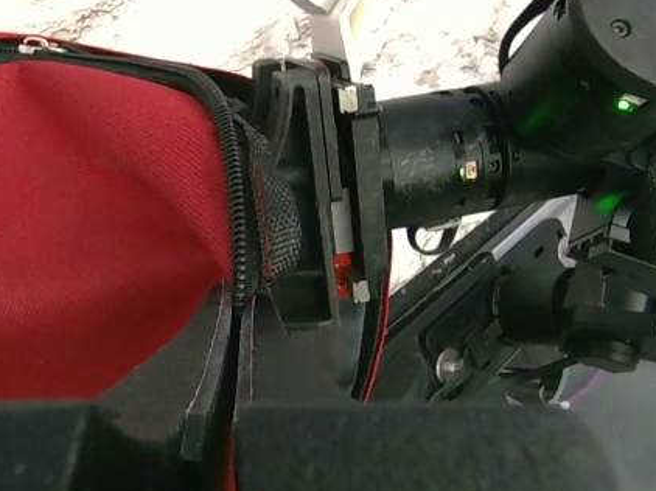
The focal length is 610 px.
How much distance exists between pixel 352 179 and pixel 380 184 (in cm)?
1.0

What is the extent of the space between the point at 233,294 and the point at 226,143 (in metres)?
0.039

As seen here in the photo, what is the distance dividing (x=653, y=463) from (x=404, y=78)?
1.557 feet

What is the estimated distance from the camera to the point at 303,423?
3.3 centimetres

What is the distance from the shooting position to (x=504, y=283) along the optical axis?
0.516m

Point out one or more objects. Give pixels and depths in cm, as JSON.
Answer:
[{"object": "black zip", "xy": [235, 196], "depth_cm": 14.2}]

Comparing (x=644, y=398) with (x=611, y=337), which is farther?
(x=644, y=398)

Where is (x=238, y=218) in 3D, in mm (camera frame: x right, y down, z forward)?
(-21, -6, 140)

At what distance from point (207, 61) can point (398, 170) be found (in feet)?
0.672

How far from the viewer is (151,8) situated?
36.6cm

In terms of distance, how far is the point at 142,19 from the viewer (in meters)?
0.362

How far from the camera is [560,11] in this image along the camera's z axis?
0.196m

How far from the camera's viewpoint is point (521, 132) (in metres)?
0.235

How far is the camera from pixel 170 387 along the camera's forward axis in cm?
8.4

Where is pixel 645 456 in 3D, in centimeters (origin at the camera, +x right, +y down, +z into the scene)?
(31.7, 21.1, 64.7)

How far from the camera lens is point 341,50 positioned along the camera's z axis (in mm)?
226

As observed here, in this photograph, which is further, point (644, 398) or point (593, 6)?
point (644, 398)

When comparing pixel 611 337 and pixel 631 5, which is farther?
pixel 611 337
